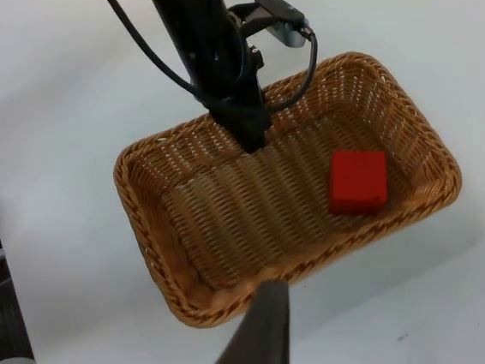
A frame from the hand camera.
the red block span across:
5.4 centimeters
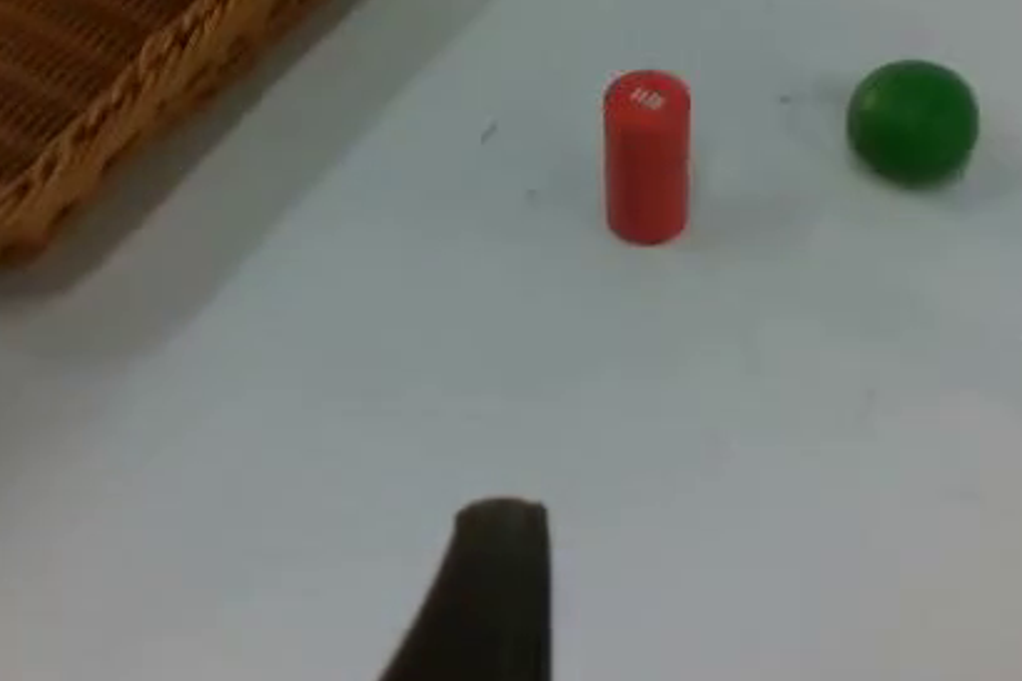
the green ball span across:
4.3 centimeters
